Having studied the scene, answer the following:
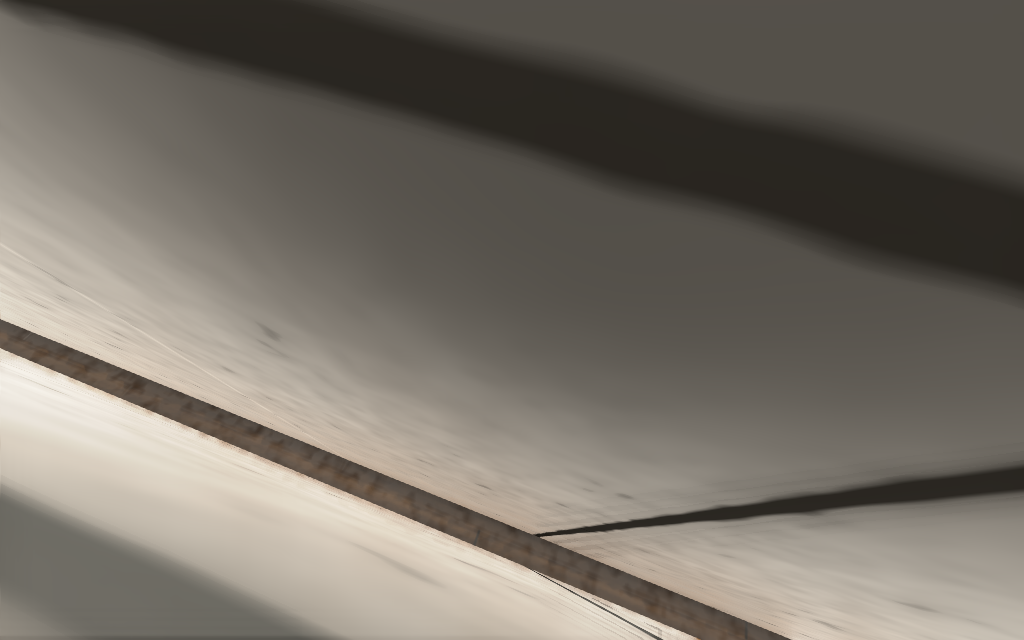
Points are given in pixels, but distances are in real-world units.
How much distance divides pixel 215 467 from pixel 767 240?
0.751 feet

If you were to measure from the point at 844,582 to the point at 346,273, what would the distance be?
16.08 inches

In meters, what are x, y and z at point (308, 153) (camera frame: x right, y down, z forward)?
(-0.054, -0.044, 0.100)

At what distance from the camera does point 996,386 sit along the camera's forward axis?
3.37 inches

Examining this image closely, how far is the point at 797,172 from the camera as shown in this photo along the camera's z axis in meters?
0.063

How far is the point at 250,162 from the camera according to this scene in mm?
111

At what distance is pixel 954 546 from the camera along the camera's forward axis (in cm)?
16.5

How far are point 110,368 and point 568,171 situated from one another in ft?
5.816

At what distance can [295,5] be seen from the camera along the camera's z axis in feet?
0.226

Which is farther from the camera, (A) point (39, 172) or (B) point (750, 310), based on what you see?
(A) point (39, 172)

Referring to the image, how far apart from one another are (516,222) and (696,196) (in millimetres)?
41

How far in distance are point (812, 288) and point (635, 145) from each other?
50mm

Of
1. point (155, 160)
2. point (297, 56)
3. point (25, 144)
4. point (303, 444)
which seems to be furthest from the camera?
point (303, 444)

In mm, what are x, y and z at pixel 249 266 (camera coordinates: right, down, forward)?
(-122, -25, 176)

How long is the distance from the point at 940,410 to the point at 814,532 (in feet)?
0.532

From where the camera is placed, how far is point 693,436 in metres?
0.163

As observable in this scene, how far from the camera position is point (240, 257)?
171 mm

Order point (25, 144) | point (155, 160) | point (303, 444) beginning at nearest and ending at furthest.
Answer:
point (155, 160)
point (25, 144)
point (303, 444)

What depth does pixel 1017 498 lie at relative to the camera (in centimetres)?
11.9

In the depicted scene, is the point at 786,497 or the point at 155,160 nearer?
the point at 155,160

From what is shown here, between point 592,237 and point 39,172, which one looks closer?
point 592,237

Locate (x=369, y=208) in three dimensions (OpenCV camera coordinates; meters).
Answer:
(-0.041, -0.032, 0.110)

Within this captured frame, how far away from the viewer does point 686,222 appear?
0.256 ft
